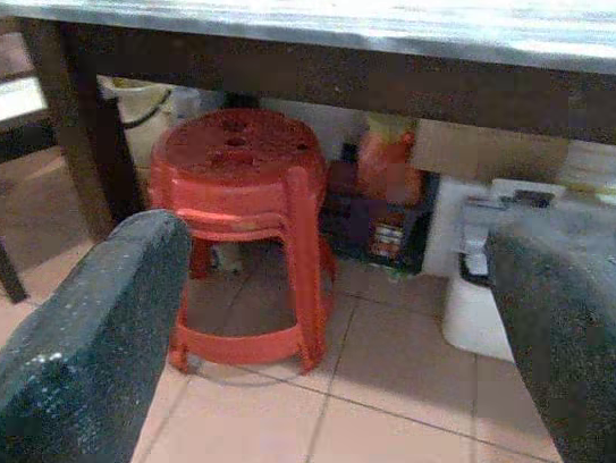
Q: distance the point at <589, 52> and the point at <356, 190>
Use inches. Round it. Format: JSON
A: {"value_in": 30}
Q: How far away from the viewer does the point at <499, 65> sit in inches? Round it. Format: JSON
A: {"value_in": 17}
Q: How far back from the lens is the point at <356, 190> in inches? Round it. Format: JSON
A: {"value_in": 45}
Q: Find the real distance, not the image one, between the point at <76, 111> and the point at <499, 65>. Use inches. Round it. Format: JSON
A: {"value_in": 23}
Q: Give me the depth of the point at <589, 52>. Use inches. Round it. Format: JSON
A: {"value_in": 15}
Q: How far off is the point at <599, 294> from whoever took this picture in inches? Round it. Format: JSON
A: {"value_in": 3}
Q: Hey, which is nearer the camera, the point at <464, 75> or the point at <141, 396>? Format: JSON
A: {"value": "point at <141, 396>"}
